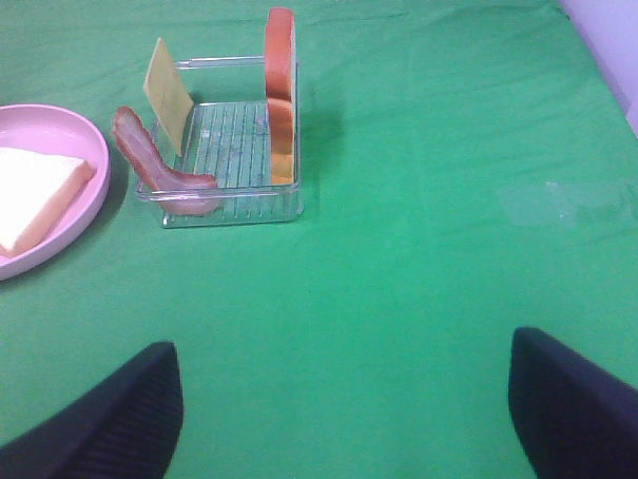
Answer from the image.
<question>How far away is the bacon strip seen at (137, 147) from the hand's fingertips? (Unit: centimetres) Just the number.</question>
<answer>36.3</answer>
